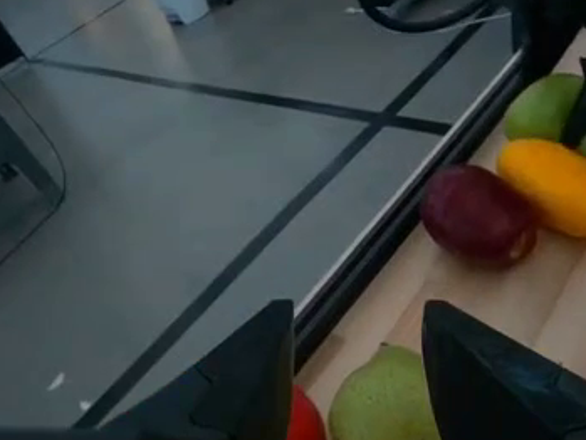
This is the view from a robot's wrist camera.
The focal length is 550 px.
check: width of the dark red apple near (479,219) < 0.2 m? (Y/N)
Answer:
Y
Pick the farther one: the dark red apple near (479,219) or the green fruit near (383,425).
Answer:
the dark red apple
